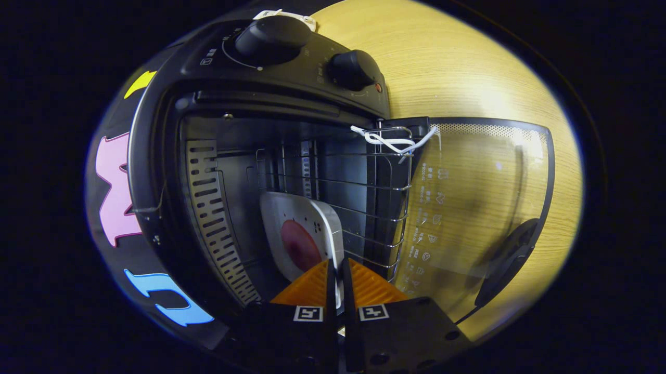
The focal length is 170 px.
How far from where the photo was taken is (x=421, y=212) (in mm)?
153

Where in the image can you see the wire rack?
(363,208)

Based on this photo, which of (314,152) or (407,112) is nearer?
(407,112)

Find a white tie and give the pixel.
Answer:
(393,141)

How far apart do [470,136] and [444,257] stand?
0.471 feet

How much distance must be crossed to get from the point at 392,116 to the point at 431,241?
0.157m

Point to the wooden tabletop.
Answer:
(448,62)

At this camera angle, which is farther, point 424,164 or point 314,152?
point 314,152

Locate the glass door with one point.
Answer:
[478, 197]

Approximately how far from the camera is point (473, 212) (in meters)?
0.119

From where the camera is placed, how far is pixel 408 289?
0.163m

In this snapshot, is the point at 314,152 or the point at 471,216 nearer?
the point at 471,216

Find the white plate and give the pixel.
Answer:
(302, 218)

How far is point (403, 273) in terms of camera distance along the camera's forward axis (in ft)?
0.551

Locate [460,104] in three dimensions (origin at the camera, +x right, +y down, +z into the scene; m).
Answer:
(0.121, -0.096, 0.108)

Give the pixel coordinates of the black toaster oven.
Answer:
[219,104]

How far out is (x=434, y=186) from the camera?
0.142 m

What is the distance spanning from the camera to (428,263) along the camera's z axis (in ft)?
0.488

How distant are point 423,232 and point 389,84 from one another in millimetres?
191

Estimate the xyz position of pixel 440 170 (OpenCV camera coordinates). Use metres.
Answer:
(0.097, -0.021, 0.136)

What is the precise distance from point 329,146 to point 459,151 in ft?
0.459

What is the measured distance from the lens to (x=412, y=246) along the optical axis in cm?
16.1

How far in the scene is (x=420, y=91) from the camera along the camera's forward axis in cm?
13.0
